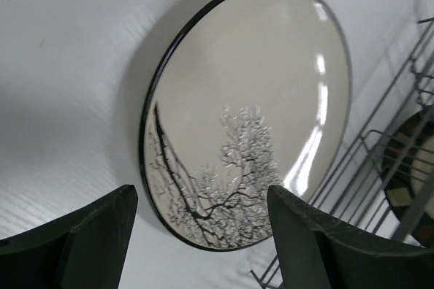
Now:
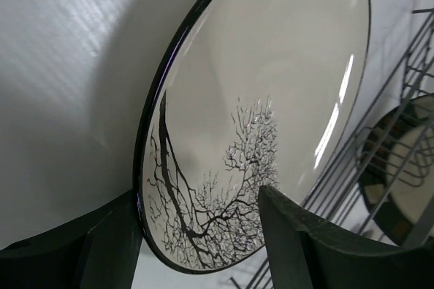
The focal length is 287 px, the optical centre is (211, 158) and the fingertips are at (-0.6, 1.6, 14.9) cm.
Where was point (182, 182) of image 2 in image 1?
[182, 170]
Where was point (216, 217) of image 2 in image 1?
[219, 204]
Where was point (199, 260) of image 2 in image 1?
[204, 239]
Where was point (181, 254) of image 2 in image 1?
[186, 229]
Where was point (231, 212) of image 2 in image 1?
[233, 202]
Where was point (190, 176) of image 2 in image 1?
[189, 167]
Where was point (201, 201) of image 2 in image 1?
[202, 189]
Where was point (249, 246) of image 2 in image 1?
[255, 235]
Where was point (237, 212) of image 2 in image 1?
[240, 203]
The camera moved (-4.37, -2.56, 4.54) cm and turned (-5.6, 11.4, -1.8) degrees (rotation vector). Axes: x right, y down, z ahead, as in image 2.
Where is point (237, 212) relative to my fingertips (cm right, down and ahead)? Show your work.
Match in image 1: (240, 203)
Lens distortion: small
Corrected for the turn = (240, 203) rotated by (5.6, -11.4, 1.8) degrees = (182, 175)
Parallax in x = 182 - 237 = -55 px
Pixels from centre = 182 - 211 = -29 px
Depth = (focal length * move right - pixels from centre * move ahead) / parallax = (287 * (-4.37) - (-29) * 4.54) / (-55) = (-1254.19 - (-131.66)) / (-55) = -1122.53 / (-55) = 20.4 cm
Right of the camera = (x - centre x) * depth / focal length = (237 - 211) * 20.4 / 287 = 1.8 cm
Down from the camera = (y - centre y) * depth / focal length = (212 - 158) * 20.4 / 287 = 3.8 cm
Offset = (right, down, depth) - fingertips = (1.8, 3.8, 20.4) - (-0.6, 1.6, 14.9) = (2.4, 2.2, 5.5) cm
Is that point where the fingertips would close? no
